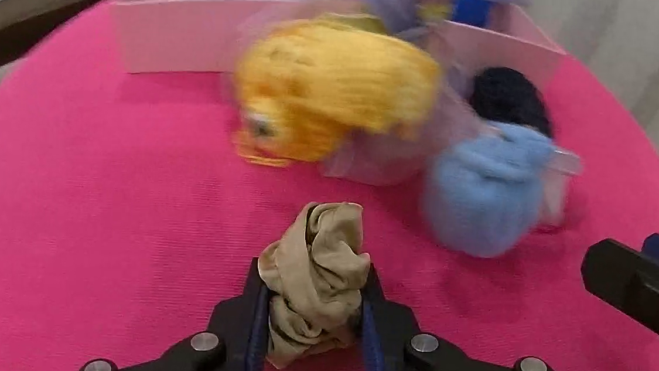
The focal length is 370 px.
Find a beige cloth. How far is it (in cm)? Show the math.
Pixel: (316, 272)
Opposite edges: (269, 288), (366, 278)
Size in the image = √((366 - 269)² + (288 - 278)²) = 98 px
Real size ≈ 2.8 cm
Distance = focal length × real size / size in the image = 370 × 2.8 / 98 = 10.6 cm
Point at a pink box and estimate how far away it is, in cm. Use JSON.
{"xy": [163, 34], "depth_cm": 18.2}
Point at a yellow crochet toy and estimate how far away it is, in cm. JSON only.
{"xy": [320, 78], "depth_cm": 12.2}
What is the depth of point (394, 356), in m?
0.076
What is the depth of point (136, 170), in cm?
15.3
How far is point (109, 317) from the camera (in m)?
0.111
